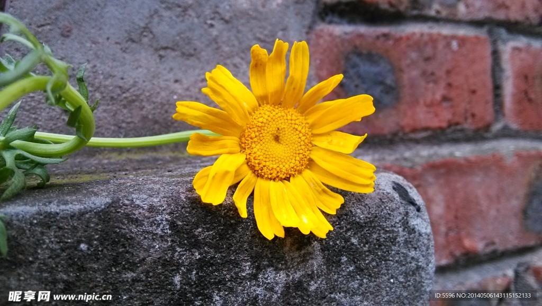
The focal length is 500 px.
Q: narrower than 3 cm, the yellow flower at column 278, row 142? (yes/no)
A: no
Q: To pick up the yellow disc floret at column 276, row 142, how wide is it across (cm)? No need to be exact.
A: 2 cm
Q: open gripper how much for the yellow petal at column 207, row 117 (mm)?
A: 6 mm
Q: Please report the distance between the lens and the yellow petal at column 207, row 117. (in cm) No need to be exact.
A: 14 cm
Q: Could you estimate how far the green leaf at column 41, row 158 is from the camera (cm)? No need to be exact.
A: 14 cm
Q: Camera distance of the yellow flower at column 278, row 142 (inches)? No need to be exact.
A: 6 in
